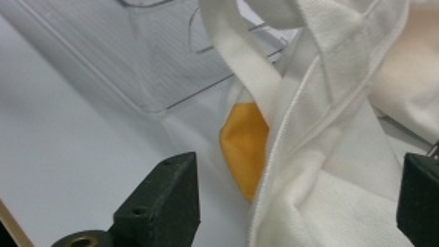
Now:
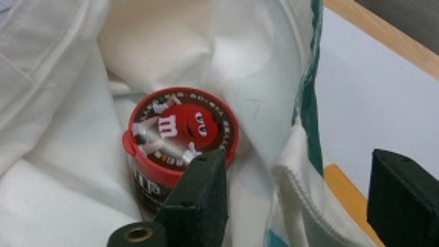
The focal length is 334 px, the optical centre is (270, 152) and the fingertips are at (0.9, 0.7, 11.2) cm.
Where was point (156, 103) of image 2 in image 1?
out of view
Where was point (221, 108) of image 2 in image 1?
out of view
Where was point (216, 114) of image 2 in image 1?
out of view
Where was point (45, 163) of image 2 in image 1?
[341, 175]
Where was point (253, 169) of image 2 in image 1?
out of view
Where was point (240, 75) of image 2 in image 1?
out of view
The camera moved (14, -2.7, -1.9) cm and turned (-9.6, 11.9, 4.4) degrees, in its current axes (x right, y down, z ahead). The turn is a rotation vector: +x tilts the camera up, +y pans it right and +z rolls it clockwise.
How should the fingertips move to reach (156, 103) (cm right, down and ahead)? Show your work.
In image 1: out of view, so can't triangulate
Estimated depth ≈ 19.9 cm
Right of the camera = (x - centre x) * depth / focal length = (156 - 270) * 19.9 / 334 = -6.8 cm
Down from the camera = (y - centre y) * depth / focal length = (103 - 152) * 19.9 / 334 = -2.9 cm
Offset = (right, down, depth) - fingertips = (-6.8, -2.9, 19.9) - (0.9, 0.7, 11.2) = (-7.7, -3.6, 8.7) cm
Between the fingers? no
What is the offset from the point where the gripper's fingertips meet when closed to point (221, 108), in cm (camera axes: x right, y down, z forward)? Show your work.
In image 1: out of view, so can't triangulate
Estimated depth ≈ 21.2 cm
Right of the camera = (x - centre x) * depth / focal length = (221 - 270) * 21.2 / 334 = -3.1 cm
Down from the camera = (y - centre y) * depth / focal length = (108 - 152) * 21.2 / 334 = -2.8 cm
Offset = (right, down, depth) - fingertips = (-3.1, -2.8, 21.2) - (0.9, 0.7, 11.2) = (-4.0, -3.5, 10.0) cm
Between the fingers? no
